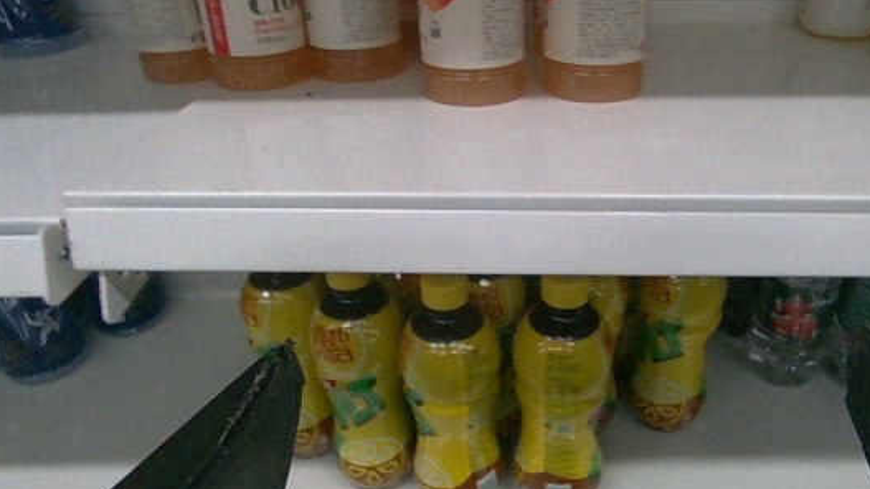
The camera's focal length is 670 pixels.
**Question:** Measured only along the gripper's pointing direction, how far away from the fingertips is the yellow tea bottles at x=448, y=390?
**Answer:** 0.233 metres or so.

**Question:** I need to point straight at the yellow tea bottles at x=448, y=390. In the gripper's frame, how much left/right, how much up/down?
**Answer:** It's 0.046 metres left and 0.236 metres down.

